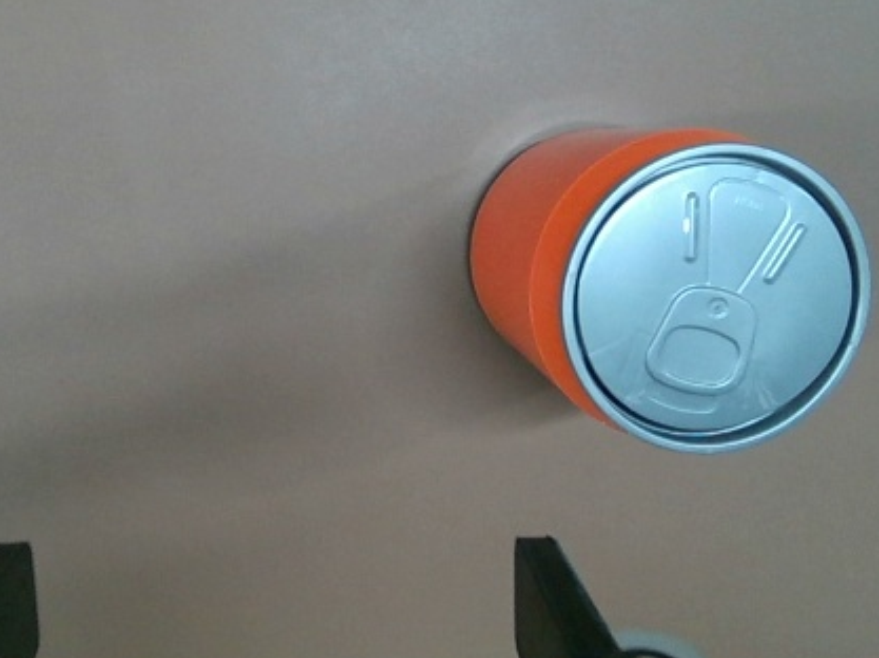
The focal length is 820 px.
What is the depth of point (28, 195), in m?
0.611
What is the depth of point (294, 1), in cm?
59.3
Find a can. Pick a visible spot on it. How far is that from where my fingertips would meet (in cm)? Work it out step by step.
Where the fingertips would meet: pixel (276, 551), depth ~ 16.4 cm
Can: pixel (677, 273), depth ~ 42.6 cm
Ahead = object depth - fingertip depth = 42.6 - 16.4 = 26.2 cm
Right of the fingertips ~ 19.3 cm
Down from the fingertips ~ -5.0 cm
Distance = sqrt(ahead**2 + right**2 + down**2) = sqrt(26.2**2 + 19.3**2 + (-5.0)**2) = 32.9 cm
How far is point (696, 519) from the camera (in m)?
0.663
